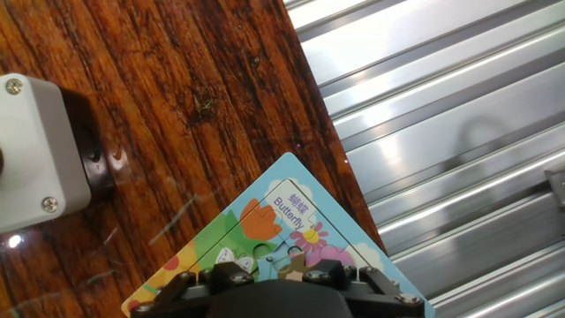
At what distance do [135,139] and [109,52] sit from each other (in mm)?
58

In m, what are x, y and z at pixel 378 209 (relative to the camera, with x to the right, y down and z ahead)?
(0.063, 0.037, 0.272)

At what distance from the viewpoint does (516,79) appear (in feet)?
0.906

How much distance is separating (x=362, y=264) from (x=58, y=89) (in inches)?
8.27

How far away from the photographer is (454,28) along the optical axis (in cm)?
27.3

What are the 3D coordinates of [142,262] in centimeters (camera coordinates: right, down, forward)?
(-9.2, 6.9, 25.9)

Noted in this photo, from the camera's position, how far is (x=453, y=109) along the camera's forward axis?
0.274 meters

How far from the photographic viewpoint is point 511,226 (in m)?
0.278

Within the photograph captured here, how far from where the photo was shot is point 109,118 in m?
0.257

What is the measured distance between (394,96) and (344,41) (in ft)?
0.165

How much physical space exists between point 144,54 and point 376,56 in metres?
0.153

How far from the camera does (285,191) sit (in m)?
0.261

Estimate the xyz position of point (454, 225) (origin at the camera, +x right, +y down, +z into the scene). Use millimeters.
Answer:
(116, 48, 275)

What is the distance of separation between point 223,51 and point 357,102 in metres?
0.095

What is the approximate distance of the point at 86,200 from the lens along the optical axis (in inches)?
8.47

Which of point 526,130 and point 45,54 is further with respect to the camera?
point 526,130

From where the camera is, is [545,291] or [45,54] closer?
[45,54]

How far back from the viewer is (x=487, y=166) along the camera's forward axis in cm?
27.6

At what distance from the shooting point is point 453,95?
10.78 inches

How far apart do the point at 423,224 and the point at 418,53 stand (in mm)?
117
